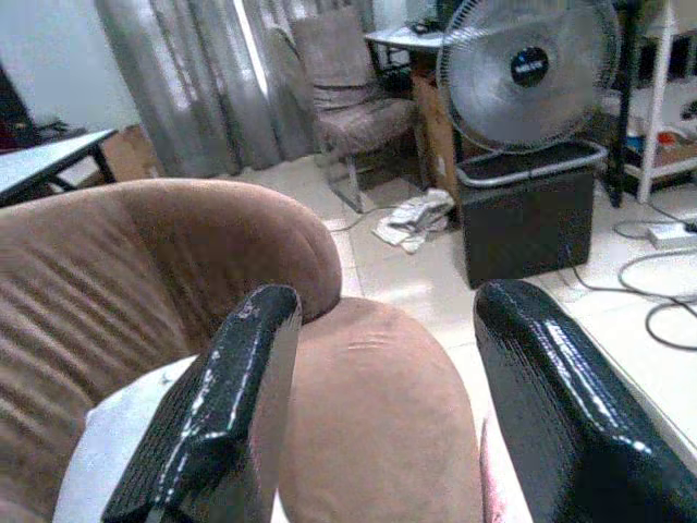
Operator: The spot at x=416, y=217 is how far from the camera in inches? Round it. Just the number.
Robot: 67
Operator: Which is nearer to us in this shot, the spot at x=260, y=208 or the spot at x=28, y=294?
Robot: spot at x=28, y=294
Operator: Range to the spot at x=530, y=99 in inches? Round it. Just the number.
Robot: 46
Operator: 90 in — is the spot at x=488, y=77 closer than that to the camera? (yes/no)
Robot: Yes
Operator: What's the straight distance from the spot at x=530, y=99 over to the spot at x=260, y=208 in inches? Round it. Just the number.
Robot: 32
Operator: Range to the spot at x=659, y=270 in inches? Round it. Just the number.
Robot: 49
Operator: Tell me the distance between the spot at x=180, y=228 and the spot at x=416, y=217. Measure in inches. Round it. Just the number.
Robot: 42
